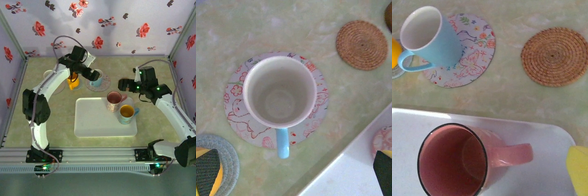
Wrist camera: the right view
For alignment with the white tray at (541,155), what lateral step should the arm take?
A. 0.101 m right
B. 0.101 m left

A

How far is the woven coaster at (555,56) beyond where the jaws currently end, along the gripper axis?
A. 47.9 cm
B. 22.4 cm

B

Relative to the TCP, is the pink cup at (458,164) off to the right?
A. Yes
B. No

B

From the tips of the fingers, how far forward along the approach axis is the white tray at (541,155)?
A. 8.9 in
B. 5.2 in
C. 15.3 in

B

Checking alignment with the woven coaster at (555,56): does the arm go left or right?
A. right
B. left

A

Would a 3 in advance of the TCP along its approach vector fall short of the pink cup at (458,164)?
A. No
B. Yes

B

